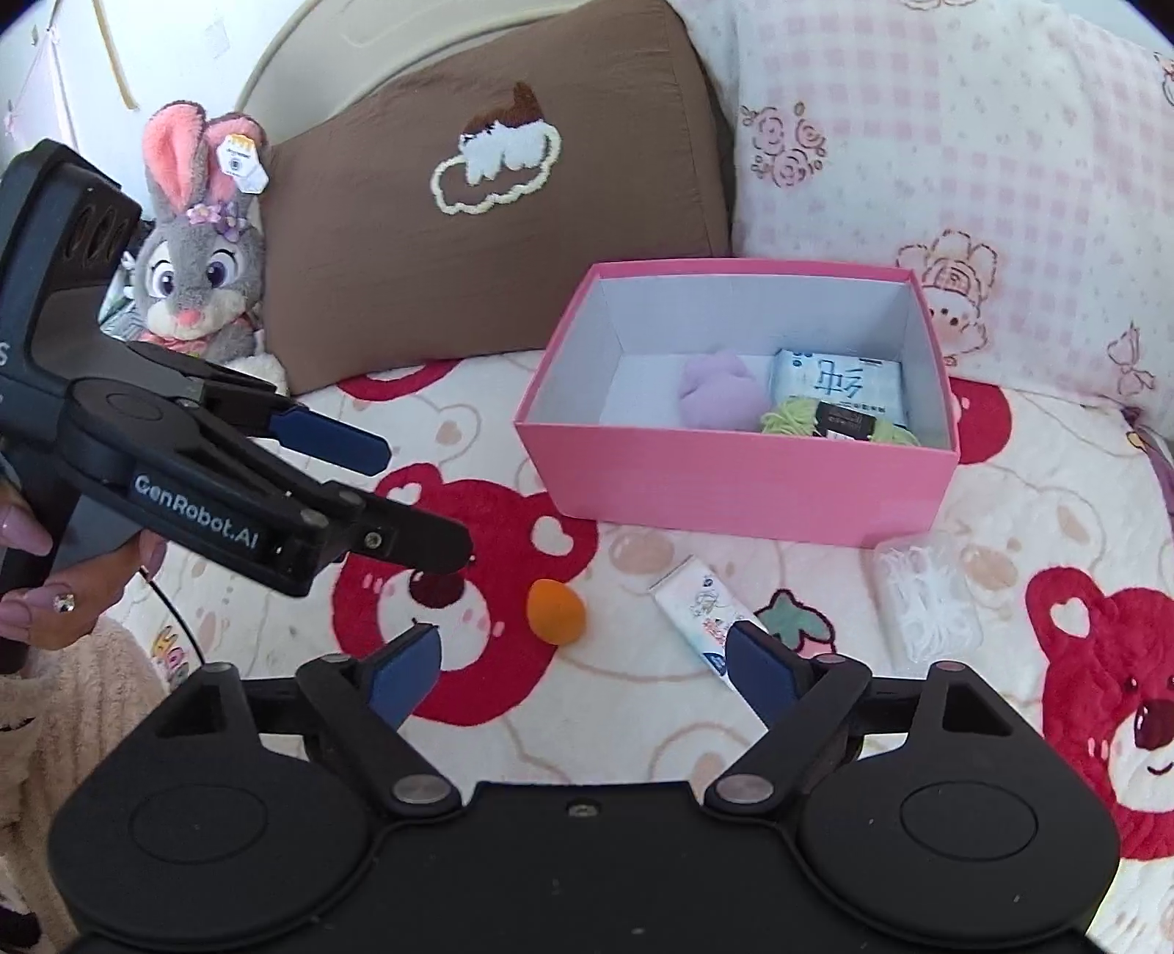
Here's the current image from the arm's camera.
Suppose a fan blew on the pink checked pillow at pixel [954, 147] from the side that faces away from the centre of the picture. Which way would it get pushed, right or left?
Left.
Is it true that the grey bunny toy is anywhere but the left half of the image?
No.
